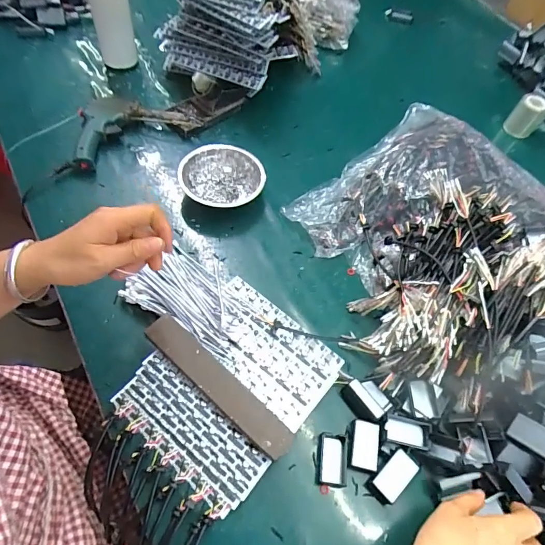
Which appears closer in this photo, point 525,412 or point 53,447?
point 525,412

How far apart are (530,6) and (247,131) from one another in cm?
149.1

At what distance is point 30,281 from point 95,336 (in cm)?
14.5

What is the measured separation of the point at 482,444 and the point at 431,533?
12.1 cm

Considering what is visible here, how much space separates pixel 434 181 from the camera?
56.8 cm

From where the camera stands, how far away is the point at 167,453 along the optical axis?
426mm

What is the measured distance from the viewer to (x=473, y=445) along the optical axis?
44.0 cm

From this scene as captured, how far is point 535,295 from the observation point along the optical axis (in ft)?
1.518

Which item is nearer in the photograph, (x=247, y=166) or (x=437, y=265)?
(x=437, y=265)

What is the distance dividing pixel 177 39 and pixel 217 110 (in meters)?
0.151

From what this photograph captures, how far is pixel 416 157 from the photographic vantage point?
61.2 cm

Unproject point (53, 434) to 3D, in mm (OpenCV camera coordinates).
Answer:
(-283, 209, 507)

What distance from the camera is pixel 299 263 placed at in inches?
23.09

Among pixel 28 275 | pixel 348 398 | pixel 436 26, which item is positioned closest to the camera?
pixel 28 275

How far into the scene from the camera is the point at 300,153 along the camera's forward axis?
722 millimetres

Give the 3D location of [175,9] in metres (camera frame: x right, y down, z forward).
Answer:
(-0.174, -0.473, 0.707)

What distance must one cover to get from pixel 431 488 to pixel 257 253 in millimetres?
369

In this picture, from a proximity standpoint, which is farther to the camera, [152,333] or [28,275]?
[152,333]

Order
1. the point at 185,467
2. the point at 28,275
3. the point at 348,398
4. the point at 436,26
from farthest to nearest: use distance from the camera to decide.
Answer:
1. the point at 436,26
2. the point at 348,398
3. the point at 185,467
4. the point at 28,275

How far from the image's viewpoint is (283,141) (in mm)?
725

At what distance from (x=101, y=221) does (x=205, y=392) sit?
8.12 inches

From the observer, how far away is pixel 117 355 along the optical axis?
47.3 centimetres

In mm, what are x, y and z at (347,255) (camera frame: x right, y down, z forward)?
(114, -26, 597)
